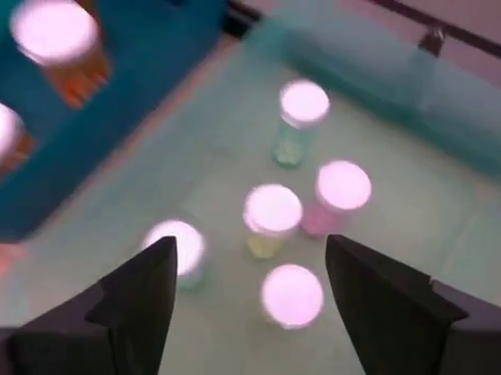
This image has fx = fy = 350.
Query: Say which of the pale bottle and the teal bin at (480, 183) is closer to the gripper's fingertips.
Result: The pale bottle sits closer.
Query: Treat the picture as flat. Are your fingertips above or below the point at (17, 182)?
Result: The fingertips appear below the point at (17, 182) in the picture.
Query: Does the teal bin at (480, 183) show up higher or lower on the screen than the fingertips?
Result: The teal bin at (480, 183) is higher in the photo.
